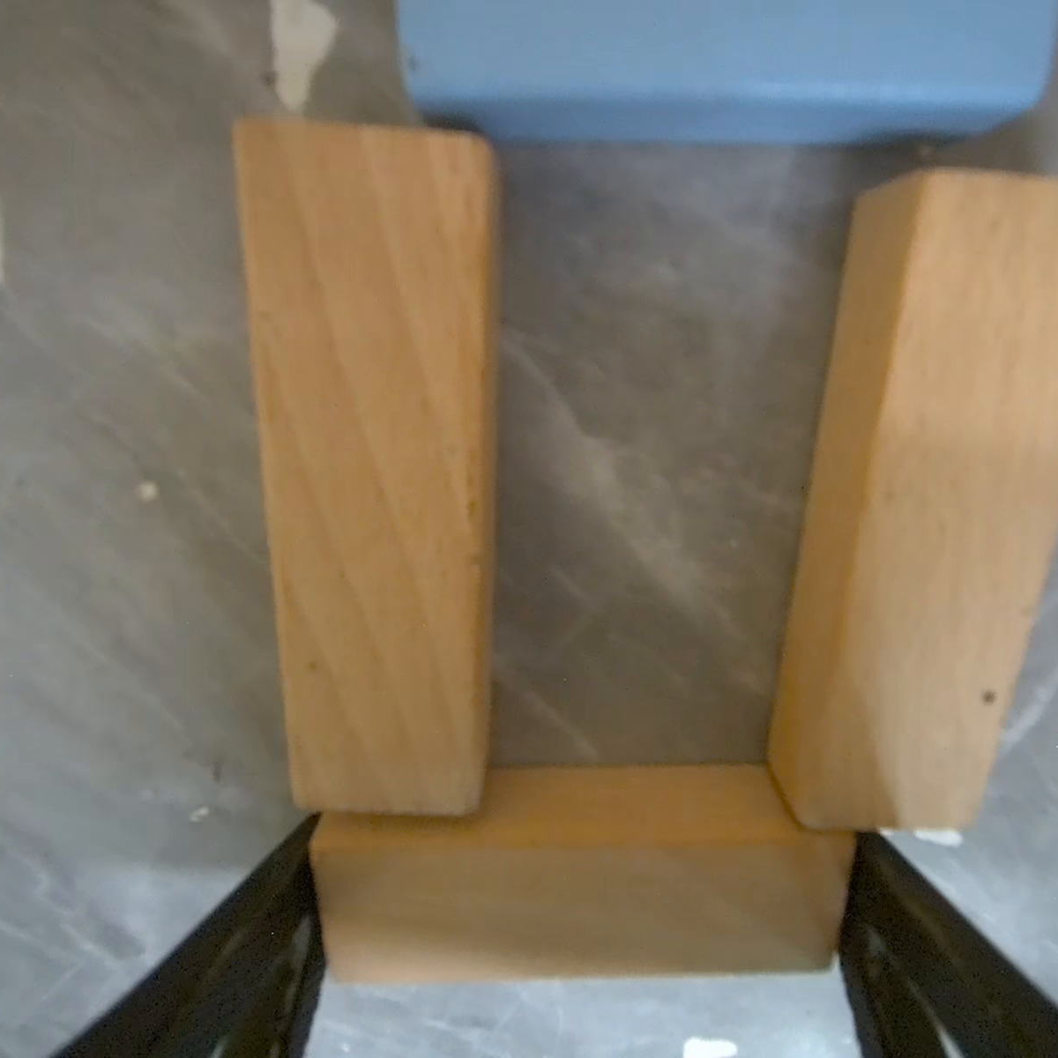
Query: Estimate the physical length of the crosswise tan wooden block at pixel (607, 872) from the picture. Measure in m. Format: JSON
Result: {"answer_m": 0.073}
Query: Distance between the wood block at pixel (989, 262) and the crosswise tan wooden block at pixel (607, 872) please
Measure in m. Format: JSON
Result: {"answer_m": 0.083}
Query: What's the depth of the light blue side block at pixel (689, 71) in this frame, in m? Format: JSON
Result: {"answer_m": 0.056}
